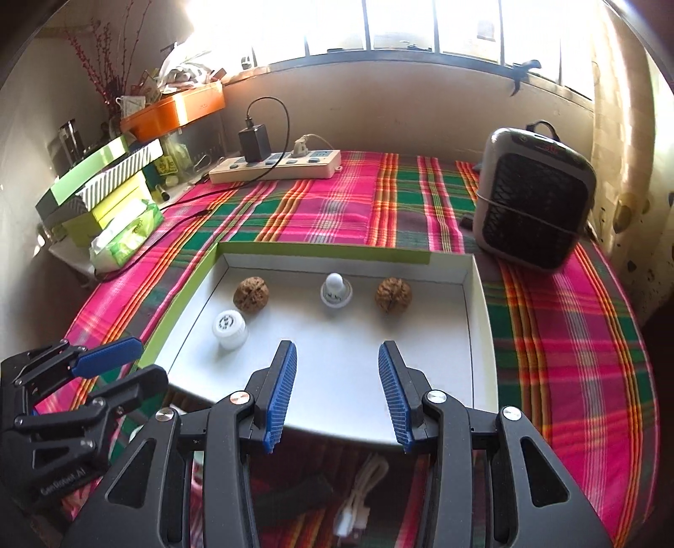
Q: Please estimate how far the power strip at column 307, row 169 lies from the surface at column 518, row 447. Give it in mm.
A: Somewhere around 419 mm.
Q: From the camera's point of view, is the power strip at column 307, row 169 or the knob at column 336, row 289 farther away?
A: The power strip, it's more distant.
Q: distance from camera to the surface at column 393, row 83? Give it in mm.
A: The surface at column 393, row 83 sits about 400 mm away.
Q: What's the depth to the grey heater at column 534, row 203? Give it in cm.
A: 16.9 cm from the camera.
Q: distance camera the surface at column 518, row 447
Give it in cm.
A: Estimated at 4.8 cm.
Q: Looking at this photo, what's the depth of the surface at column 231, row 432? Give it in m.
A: 0.061 m, roughly.
